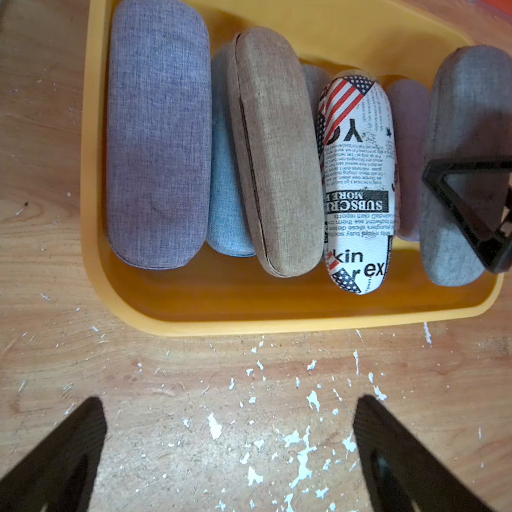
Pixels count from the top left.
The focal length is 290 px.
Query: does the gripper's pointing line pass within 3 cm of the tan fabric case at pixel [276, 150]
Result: no
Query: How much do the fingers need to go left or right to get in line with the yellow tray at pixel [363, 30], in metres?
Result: 0.122 m to the right, roughly.
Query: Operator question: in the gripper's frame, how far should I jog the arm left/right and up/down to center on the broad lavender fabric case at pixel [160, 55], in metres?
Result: It's 0.039 m to the left and 0.105 m up in the gripper's frame.
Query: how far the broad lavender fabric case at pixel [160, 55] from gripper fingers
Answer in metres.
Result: I'd put it at 0.182 m.
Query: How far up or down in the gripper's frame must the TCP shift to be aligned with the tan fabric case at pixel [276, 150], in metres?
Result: For the arm to point straight at the tan fabric case at pixel [276, 150], its up/down shift in gripper coordinates is 0.055 m up.
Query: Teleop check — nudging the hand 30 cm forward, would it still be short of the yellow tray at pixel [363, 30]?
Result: no
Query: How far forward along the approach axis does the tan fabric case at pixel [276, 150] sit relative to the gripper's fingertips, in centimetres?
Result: The tan fabric case at pixel [276, 150]: 13.1 cm.
